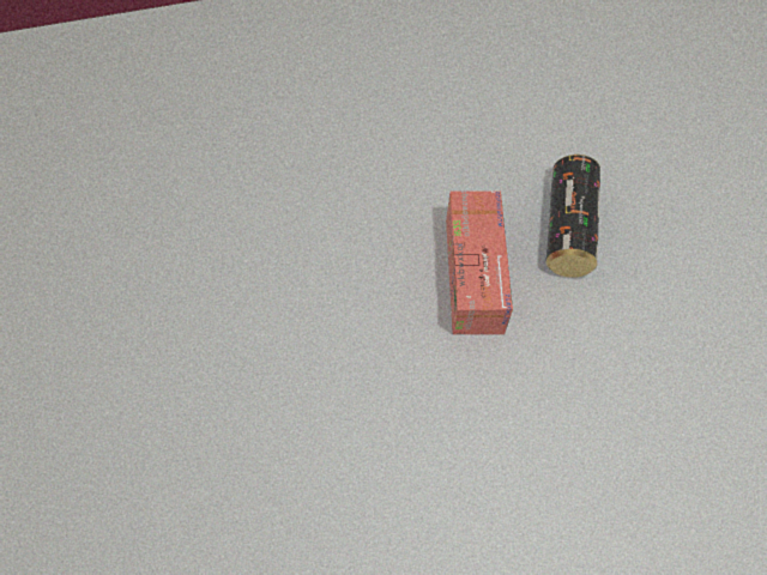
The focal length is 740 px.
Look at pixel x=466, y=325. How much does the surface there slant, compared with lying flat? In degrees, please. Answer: 90
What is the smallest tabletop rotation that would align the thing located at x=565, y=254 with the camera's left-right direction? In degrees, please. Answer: 80
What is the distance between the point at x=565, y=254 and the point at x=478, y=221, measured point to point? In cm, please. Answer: 10
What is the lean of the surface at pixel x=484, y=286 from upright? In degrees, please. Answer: 90
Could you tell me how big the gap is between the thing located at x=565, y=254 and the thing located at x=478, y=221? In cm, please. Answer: 5
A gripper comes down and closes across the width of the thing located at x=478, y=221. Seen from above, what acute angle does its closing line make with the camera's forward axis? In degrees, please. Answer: 90
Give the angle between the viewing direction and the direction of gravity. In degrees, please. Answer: 29
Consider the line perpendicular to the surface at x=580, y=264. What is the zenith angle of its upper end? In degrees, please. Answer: 90
